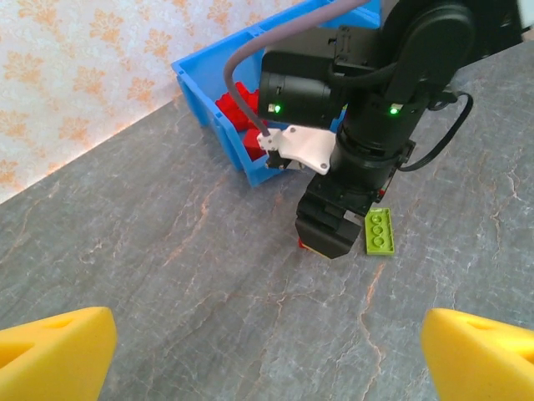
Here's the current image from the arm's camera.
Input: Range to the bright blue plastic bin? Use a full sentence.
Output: From the viewpoint of this photo, the bright blue plastic bin is 552 millimeters away.
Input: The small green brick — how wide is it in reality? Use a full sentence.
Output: The small green brick measures 33 millimeters across.
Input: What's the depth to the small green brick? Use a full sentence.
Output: In this image, the depth of the small green brick is roughly 417 millimeters.
